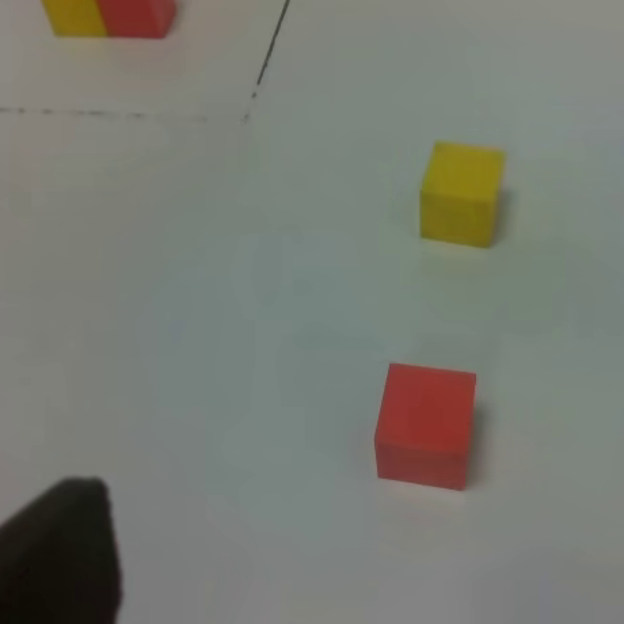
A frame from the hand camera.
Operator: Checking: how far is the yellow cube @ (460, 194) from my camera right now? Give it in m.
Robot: Approximately 0.439 m.
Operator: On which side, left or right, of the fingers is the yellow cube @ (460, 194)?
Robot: Right!
